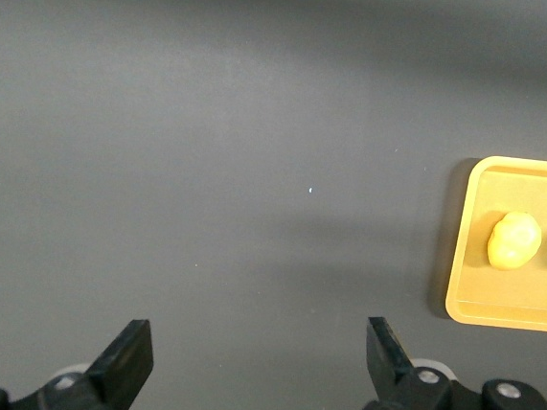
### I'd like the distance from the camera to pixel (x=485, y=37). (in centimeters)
about 52.4 centimeters

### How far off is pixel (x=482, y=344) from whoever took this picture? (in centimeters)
about 61.4 centimeters

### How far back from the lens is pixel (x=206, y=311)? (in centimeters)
about 62.2 centimeters

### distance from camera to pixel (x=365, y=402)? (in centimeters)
about 64.3 centimeters

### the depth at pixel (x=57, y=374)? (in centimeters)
about 65.3 centimeters

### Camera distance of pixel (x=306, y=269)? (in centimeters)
about 60.1 centimeters

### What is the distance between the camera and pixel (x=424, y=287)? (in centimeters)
about 59.9 centimeters

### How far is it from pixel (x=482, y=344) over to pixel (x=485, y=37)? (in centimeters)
about 48.9 centimeters

